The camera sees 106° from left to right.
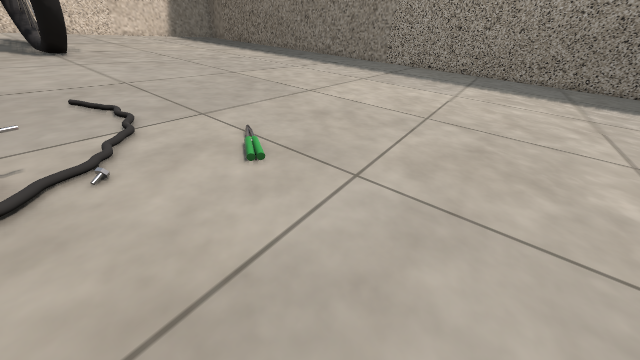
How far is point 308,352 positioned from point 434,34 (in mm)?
2458

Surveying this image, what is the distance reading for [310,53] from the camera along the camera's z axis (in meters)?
2.594

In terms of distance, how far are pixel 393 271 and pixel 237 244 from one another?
198 millimetres

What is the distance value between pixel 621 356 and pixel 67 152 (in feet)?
2.780

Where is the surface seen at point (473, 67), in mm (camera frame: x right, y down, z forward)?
(1238, -907, 1955)

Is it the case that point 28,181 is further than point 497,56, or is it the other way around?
point 497,56

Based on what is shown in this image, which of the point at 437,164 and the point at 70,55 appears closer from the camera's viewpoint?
the point at 437,164

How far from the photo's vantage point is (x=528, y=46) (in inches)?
68.01

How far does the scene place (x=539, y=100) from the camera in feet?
4.234

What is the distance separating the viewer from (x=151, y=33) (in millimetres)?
2983

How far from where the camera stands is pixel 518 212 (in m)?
0.415

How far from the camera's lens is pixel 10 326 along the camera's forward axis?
0.214 m

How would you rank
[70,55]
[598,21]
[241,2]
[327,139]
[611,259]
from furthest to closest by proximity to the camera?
[241,2], [598,21], [70,55], [327,139], [611,259]

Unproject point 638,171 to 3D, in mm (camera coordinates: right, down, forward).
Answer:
(787, -21, 599)

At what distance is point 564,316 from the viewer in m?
0.260

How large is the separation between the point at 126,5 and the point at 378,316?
392.0 centimetres

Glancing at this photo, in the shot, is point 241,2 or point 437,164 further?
point 241,2

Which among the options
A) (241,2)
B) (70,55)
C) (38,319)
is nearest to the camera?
(38,319)

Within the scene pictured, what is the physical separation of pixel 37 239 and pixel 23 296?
0.294 feet

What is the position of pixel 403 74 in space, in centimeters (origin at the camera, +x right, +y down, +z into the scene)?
(60.3, -76.2, 175.1)

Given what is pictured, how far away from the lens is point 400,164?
0.536 metres

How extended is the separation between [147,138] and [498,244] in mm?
706

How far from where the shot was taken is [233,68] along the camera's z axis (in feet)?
4.713
